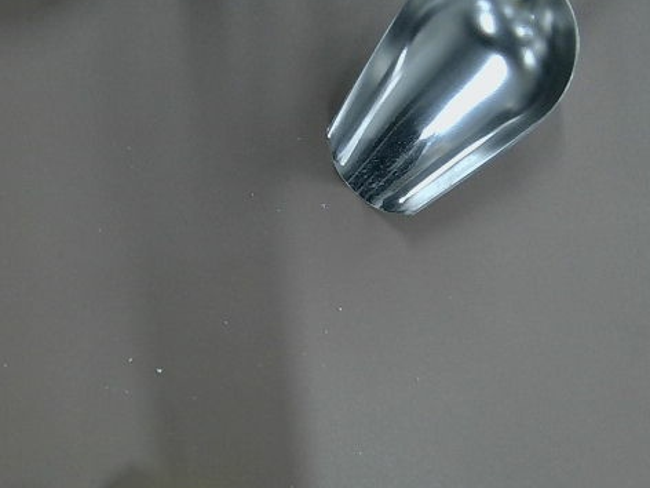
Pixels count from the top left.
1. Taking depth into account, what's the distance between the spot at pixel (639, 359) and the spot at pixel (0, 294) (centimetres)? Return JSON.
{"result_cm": 39}
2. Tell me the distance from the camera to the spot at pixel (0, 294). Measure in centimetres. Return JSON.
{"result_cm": 40}
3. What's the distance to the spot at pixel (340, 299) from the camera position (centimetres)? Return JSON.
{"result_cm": 38}
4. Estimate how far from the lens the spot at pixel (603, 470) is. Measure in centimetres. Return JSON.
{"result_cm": 37}
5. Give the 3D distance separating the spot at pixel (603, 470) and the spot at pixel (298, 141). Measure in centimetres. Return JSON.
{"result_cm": 26}
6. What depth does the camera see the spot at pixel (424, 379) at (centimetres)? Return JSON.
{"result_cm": 38}
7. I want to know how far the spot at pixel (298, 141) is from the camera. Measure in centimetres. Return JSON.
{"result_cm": 39}
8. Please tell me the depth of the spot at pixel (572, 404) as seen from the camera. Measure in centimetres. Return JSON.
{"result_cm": 37}
